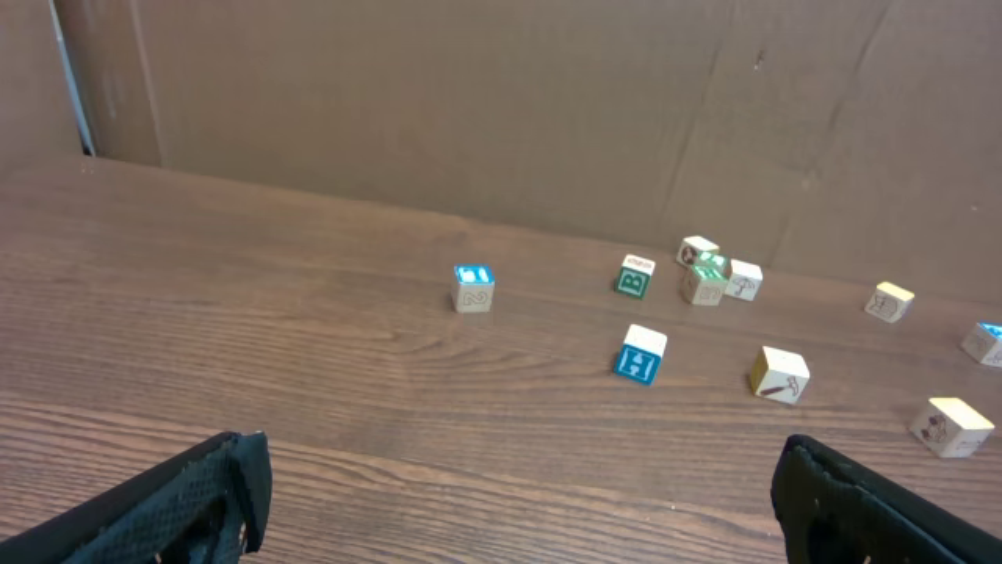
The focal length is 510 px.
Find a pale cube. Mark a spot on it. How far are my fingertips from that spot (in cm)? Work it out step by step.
Where the fingertips would meet: at (497, 463), depth ≈ 9.5 cm
Pale cube: at (780, 375), depth ≈ 38.7 cm
Forward = object depth - fingertip depth = 38.7 - 9.5 = 29.2 cm
Right of the fingertips ≈ 21.3 cm
Down from the fingertips ≈ 3.6 cm
Straight-line distance = √(forward² + right² + down²) = √(29.2² + 21.3² + 3.6²) = 36.3 cm
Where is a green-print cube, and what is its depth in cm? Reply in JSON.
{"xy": [637, 267], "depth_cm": 50.5}
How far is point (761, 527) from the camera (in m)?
0.288
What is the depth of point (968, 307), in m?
0.612
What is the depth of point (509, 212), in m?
0.625
